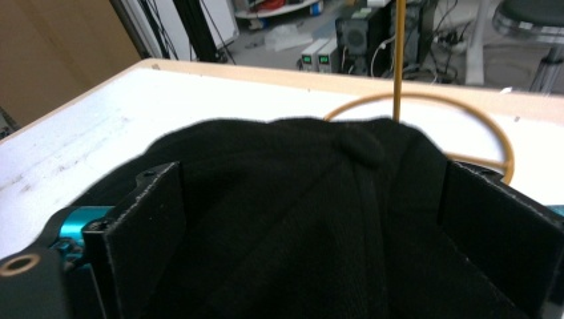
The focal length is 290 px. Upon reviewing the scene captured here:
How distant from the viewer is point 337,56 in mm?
1610

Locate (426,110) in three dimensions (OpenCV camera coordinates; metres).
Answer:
(0.135, -0.045, 0.269)

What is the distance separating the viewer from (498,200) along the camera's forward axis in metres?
0.07

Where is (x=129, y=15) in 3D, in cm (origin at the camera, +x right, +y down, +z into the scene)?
(-88.2, -83.5, 166.4)

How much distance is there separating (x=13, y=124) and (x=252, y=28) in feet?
6.41

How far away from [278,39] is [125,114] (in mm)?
2106

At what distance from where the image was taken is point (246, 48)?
234.4 centimetres

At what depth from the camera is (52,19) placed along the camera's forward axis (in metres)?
1.41

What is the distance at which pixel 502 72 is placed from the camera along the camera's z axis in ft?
4.43

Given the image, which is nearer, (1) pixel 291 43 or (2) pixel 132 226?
(2) pixel 132 226

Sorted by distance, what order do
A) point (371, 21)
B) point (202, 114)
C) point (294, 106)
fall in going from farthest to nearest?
point (371, 21)
point (202, 114)
point (294, 106)

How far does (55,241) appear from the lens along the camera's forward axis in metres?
0.06

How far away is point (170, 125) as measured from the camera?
14.13 inches

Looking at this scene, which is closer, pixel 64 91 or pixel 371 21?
pixel 371 21

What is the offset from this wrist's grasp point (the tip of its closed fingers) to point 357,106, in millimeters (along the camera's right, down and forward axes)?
(69, -60, 186)

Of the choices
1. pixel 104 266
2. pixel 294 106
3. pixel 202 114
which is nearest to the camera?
pixel 104 266

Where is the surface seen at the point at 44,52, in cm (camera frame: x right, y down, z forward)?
(-117.9, -53.1, 142.6)

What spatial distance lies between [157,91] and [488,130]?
1.412ft

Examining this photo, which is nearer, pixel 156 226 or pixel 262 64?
pixel 156 226

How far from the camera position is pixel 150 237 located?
0.237ft

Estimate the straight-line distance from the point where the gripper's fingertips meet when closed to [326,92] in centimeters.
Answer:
23.9

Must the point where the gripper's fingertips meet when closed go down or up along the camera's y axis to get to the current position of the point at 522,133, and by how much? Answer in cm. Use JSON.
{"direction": "up", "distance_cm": 2.6}

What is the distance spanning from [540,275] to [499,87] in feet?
5.10

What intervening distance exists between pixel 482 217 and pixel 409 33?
1.57 metres

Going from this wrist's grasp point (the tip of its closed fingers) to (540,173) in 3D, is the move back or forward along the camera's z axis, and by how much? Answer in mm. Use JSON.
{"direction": "forward", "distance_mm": 82}

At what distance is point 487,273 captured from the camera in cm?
7.8

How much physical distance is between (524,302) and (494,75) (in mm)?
1647
